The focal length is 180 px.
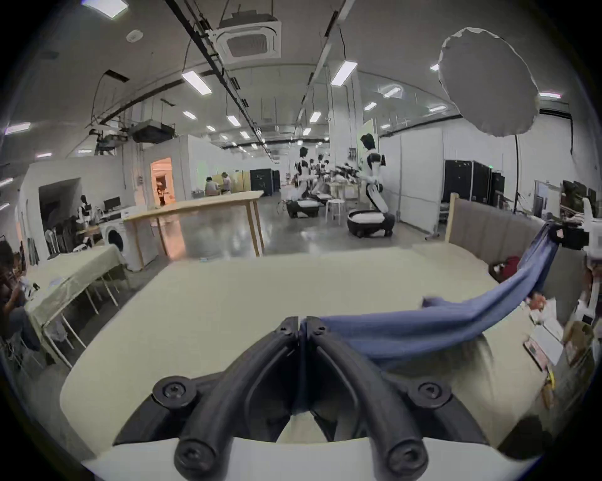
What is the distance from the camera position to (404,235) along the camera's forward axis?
2541 mm

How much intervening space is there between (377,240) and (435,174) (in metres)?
1.44

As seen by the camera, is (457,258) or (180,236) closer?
(457,258)

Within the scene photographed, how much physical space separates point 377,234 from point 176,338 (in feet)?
8.52

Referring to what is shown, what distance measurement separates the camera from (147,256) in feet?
6.09

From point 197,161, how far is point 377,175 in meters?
6.56

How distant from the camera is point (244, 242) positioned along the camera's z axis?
8.797ft

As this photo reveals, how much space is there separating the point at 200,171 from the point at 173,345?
7378 mm

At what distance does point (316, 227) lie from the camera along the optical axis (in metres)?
3.16

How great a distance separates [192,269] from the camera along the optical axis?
0.89 m

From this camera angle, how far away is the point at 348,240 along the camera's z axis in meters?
2.48

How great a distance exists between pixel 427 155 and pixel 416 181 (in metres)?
0.50

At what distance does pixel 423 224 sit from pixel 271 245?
2508 mm

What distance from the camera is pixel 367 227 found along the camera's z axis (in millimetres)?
2399

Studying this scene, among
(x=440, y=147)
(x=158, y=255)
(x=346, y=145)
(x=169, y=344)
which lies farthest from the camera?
(x=346, y=145)

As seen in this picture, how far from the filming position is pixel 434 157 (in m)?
2.03

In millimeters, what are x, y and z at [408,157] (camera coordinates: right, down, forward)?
(1924, -1500, 2595)

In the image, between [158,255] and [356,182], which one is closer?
[158,255]

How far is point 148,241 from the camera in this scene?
74.26 inches

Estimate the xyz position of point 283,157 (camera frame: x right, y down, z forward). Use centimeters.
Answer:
(-77.2, -375.0, 734.8)

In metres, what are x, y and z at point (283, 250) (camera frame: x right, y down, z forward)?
(-0.231, 0.122, 2.274)

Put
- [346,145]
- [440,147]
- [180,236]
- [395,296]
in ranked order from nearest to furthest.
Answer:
[395,296], [440,147], [180,236], [346,145]

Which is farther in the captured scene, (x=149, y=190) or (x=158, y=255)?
(x=149, y=190)
